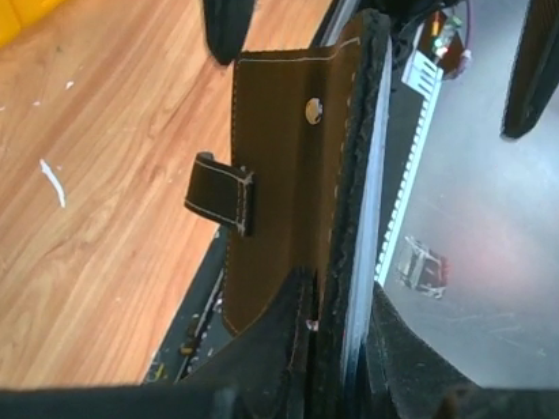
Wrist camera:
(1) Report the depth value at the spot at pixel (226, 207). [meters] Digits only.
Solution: 0.18
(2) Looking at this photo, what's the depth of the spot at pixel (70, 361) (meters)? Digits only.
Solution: 0.37
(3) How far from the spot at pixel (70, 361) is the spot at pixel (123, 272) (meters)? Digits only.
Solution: 0.06
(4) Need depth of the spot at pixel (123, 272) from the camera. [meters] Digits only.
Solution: 0.40
